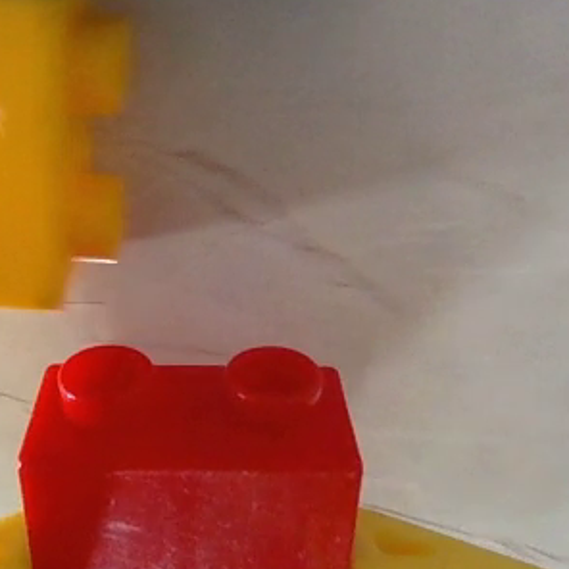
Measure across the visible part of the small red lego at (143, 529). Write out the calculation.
True size ≈ 3.1 cm
Endpoints: (27, 528), (351, 532)
Apparent size = √((351 - 27)² + (532 - 528)²) = 324 px
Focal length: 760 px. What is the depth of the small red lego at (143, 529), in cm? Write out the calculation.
Distance from the camera = focal length · true size / apparent size = 760 · 3.1 / 324 = 7.3 cm
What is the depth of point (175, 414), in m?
0.07
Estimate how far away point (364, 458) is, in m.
0.10
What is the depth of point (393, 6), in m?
0.08
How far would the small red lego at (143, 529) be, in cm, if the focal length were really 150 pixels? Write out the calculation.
Distance from the camera = focal length · true size / apparent size = 150 · 3.1 / 324 = 1.4 cm
